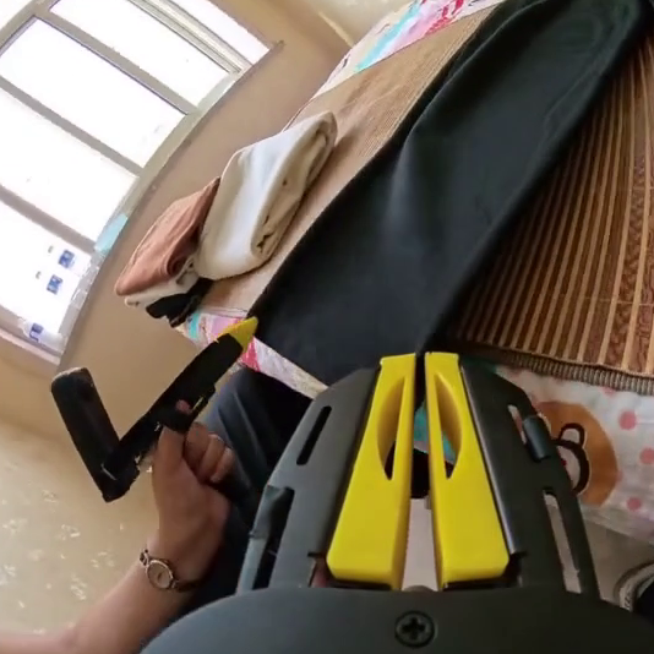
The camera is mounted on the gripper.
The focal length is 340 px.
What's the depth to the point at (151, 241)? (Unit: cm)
81.3
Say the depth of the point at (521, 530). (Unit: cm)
5.2
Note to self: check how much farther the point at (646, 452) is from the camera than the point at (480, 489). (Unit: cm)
4.0
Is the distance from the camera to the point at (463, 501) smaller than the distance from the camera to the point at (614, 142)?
yes
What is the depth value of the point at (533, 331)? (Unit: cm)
17.3
